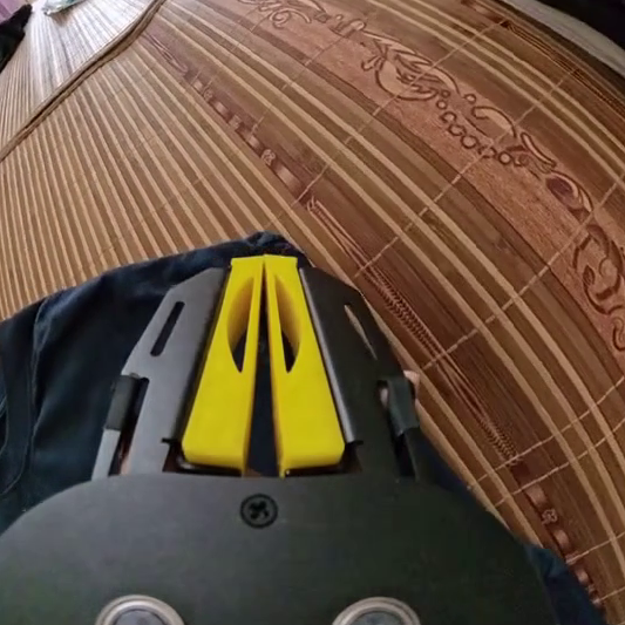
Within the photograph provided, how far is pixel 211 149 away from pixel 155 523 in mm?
253

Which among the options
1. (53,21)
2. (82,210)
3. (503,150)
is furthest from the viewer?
(53,21)

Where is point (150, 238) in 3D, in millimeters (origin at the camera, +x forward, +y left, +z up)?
(227, 123, 55)

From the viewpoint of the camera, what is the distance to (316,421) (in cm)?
7.5

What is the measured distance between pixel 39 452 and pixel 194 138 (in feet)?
0.989

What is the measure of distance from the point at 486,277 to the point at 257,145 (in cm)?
17.7

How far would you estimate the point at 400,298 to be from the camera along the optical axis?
0.190 m

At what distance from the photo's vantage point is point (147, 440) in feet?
0.206

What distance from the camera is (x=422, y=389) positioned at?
0.614ft

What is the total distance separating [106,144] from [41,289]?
0.505 ft

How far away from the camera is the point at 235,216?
0.722 ft

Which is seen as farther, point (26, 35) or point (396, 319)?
point (26, 35)

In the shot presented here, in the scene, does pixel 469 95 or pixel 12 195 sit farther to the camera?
pixel 12 195

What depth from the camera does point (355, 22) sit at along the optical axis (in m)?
0.189

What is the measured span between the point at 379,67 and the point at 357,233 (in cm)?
11.8

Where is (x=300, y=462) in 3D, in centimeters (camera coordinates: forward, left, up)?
(6.9, 0.2, -3.2)

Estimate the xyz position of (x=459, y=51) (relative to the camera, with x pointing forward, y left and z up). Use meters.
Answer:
(0.171, -0.109, 0.170)

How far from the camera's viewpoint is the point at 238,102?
0.224 m

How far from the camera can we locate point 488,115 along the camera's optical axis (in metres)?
0.165

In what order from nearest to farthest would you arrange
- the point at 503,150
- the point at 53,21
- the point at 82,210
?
1. the point at 503,150
2. the point at 82,210
3. the point at 53,21

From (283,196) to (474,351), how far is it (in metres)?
0.153

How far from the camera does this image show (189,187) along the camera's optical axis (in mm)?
228

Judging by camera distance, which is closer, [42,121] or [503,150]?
[503,150]
